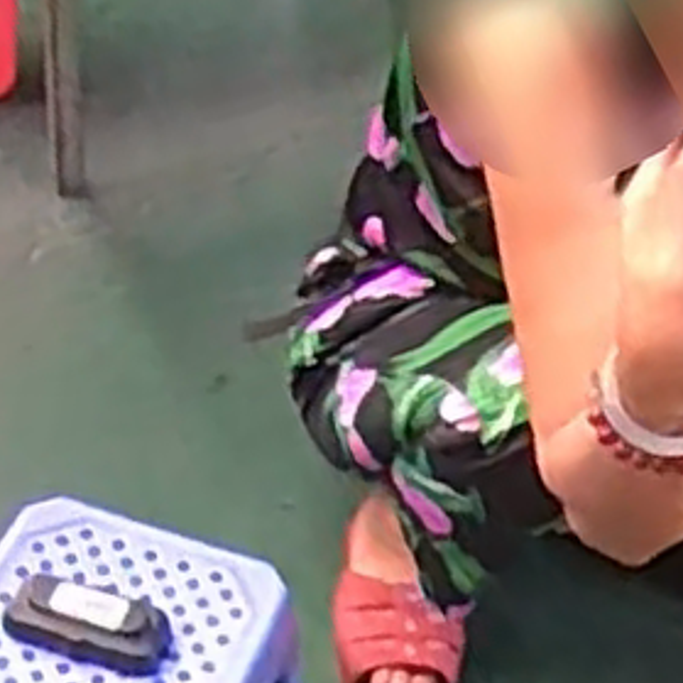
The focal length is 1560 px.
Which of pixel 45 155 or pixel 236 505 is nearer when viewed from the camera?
pixel 236 505

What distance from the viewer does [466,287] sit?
3.699 feet

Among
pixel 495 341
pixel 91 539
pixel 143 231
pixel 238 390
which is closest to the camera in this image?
pixel 495 341

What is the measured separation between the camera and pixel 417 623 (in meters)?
1.245

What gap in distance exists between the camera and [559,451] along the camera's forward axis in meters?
0.831

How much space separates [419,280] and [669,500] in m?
0.393

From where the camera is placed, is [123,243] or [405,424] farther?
[123,243]

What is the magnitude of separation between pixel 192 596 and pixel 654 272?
0.535 meters

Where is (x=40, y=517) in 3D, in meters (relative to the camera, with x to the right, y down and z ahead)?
(-0.221, 0.129, 1.137)

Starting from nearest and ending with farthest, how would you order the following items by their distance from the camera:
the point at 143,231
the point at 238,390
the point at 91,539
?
the point at 91,539 < the point at 238,390 < the point at 143,231

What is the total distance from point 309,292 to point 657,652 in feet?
1.453

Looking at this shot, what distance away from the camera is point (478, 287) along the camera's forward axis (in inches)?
43.77

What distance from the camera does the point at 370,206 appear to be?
120.4 centimetres

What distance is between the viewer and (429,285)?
1181 millimetres

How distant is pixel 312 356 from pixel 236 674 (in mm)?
272

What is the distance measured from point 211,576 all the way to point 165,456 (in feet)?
1.265

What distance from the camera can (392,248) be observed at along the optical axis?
1201mm

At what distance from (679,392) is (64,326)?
0.918 m

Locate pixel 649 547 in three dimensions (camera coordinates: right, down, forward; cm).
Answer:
(17.0, 11.4, 86.5)

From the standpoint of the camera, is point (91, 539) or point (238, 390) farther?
point (238, 390)

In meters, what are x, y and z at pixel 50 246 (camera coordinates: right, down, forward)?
(-0.301, -0.099, 1.603)

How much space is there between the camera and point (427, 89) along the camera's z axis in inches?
40.90

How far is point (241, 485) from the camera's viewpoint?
149.3 centimetres
